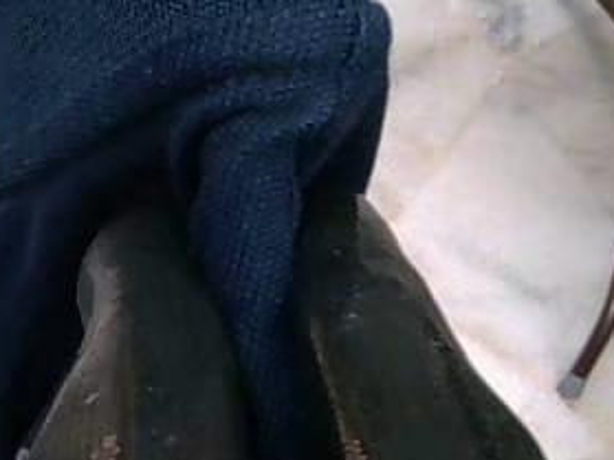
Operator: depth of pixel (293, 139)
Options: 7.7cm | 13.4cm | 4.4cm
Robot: 7.7cm
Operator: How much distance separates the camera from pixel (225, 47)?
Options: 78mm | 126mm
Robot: 78mm
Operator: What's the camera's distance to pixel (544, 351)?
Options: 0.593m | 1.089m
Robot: 1.089m
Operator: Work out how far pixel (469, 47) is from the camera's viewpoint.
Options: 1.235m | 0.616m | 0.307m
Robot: 1.235m
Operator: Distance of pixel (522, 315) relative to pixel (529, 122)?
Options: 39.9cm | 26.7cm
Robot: 26.7cm
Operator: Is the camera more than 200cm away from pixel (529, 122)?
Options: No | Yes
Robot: No
